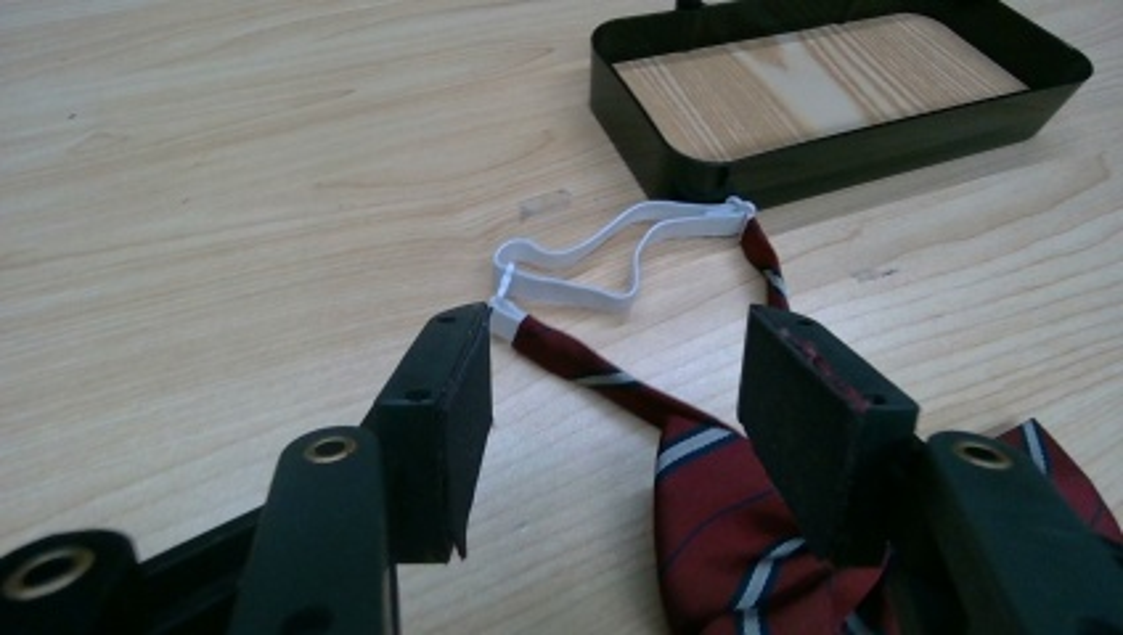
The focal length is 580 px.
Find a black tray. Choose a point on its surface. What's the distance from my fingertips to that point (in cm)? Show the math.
Where the fingertips would meet: pixel (610, 356), depth ~ 11.4 cm
Black tray: pixel (795, 152), depth ~ 20.4 cm
Ahead = object depth - fingertip depth = 20.4 - 11.4 = 9.0 cm
Right of the fingertips ~ 7.4 cm
Down from the fingertips ~ -6.7 cm
Total distance = sqrt(ahead**2 + right**2 + down**2) = sqrt(9.0**2 + 7.4**2 + (-6.7)**2) = 13.4 cm
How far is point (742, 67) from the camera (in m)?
0.266
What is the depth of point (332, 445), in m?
0.067
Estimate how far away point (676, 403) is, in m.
0.165
